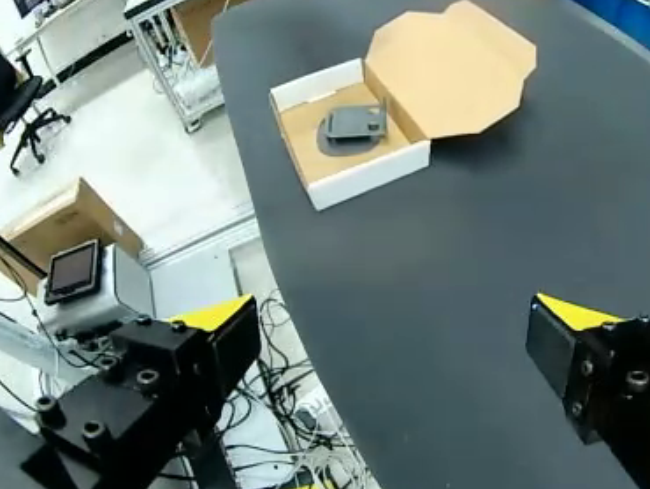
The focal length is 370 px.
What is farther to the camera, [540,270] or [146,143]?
[146,143]

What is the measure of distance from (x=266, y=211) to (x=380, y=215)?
13.4cm

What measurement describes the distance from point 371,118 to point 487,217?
195 millimetres

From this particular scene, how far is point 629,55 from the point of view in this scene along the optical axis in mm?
425

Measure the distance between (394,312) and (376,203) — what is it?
12.6 cm

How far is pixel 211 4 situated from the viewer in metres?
1.387

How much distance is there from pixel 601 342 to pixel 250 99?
577mm

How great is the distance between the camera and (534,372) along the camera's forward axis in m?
0.275

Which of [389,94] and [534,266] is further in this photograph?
[389,94]

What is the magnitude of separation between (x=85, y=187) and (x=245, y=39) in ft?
2.835

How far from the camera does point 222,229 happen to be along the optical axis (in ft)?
4.535

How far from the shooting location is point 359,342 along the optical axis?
33.2cm

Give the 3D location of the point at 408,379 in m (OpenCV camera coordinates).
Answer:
(0.067, 0.120, 0.305)

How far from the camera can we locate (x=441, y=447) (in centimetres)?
26.8

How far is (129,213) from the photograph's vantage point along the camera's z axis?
1590 mm

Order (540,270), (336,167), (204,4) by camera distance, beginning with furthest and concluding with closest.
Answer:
(204,4) > (336,167) > (540,270)

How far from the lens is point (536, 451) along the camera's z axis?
242 mm

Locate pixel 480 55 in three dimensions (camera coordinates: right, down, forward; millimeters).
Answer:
(195, -240, 398)

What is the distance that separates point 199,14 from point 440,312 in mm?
1692

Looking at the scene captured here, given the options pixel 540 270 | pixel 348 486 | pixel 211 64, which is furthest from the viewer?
pixel 211 64

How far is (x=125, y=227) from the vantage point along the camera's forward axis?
1.356 m

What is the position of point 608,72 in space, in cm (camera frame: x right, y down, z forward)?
(45.0, -26.2, 41.6)
